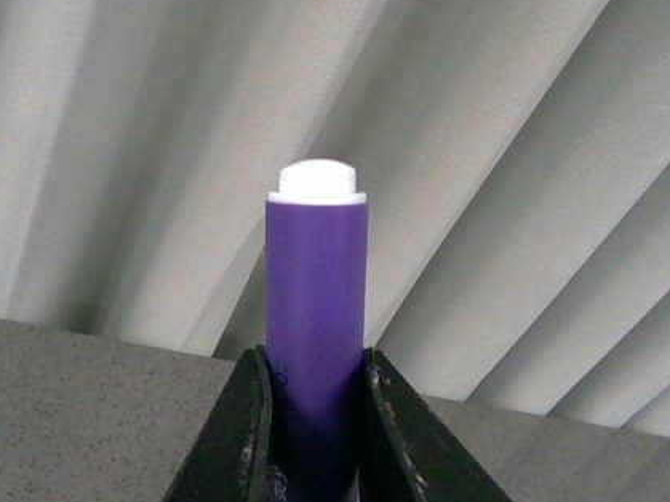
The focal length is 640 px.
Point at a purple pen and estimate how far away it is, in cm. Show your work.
Pixel: (315, 208)
Edges: (273, 387), (358, 387)
Apparent span = 358 - 273 = 85 px
Actual span ≈ 1.2 cm
Distance = focal length · actual span / apparent span = 640 · 1.2 / 85 = 9.0 cm
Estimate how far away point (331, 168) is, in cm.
8.9
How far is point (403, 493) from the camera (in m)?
0.07
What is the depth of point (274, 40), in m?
0.36
